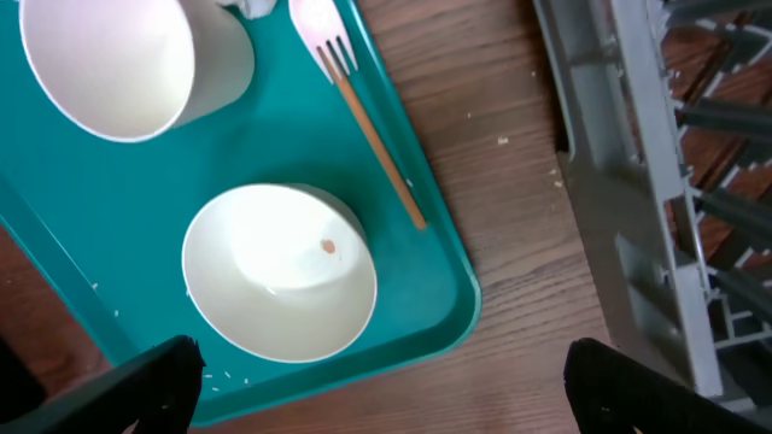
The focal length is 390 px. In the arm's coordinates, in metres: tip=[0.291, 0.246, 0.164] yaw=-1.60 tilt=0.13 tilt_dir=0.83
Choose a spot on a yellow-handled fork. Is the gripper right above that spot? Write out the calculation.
Yellow-handled fork: pixel (363, 115)
Going straight down, the gripper lands at: (410, 184)
Error right in the picture ≈ -0.029 m
Error up in the picture ≈ 0.042 m
Picture right, in the arm's axes = (cos(yaw), sin(yaw)) = (cos(-1.60), sin(-1.60)) = (-0.029, -1.000)
Picture up, in the arm's axes = (-sin(yaw), cos(yaw)) = (1.000, -0.029)
Move = error right · picture right + error up · picture up = -0.029 · (-0.029, -1.000) + 0.042 · (1.000, -0.029) = (0.043, 0.028) m
Goal = tip + move = (0.291, 0.246) + (0.043, 0.028) = (0.334, 0.274) m
Length of the move = √(0.043² + 0.028²) = 0.051 m
Lined up (within 0.02 m)? 0.051 ≥ 0.02, so no
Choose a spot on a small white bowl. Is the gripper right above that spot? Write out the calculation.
Small white bowl: pixel (279, 271)
Going straight down, the gripper lands at: (410, 184)
Error right in the picture ≈ -0.093 m
Error up in the picture ≈ -0.069 m
Picture right, in the arm's axes = (cos(yaw), sin(yaw)) = (cos(-1.60), sin(-1.60)) = (-0.029, -1.000)
Picture up, in the arm's axes = (-sin(yaw), cos(yaw)) = (1.000, -0.029)
Move = error right · picture right + error up · picture up = -0.093 · (-0.029, -1.000) + (-0.069) · (1.000, -0.029) = (-0.066, 0.095) m
Goal = tip + move = (0.291, 0.246) + (-0.066, 0.095) = (0.225, 0.341) m
Length of the move = √((-0.066)² + 0.095²) = 0.116 m
Lined up (within 0.02 m)? 0.116 ≥ 0.02, so no
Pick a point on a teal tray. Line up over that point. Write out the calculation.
Teal tray: pixel (72, 242)
Going straight down, the gripper lands at: (410, 184)
Error right in the picture ≈ -0.258 m
Error up in the picture ≈ -0.056 m
Picture right, in the arm's axes = (cos(yaw), sin(yaw)) = (cos(-1.60), sin(-1.60)) = (-0.029, -1.000)
Picture up, in the arm's axes = (-sin(yaw), cos(yaw)) = (1.000, -0.029)
Move = error right · picture right + error up · picture up = -0.258 · (-0.029, -1.000) + (-0.056) · (1.000, -0.029) = (-0.049, 0.260) m
Goal = tip + move = (0.291, 0.246) + (-0.049, 0.260) = (0.242, 0.506) m
Length of the move = √((-0.049)² + 0.260²) = 0.265 m
Lined up before the move (within 0.02 m)? 0.265 ≥ 0.02, so no
